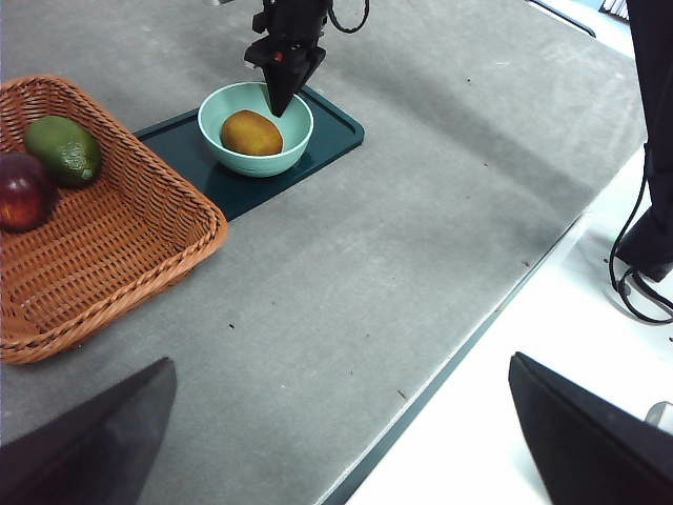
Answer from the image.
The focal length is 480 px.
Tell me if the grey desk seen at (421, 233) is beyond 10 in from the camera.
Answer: yep
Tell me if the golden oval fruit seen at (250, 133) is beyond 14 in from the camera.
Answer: yep
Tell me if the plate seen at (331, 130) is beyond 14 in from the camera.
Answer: yep
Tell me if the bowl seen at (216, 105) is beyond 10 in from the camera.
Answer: yep
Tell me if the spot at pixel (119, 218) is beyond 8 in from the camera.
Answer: yep
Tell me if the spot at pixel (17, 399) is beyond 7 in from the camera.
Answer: yep
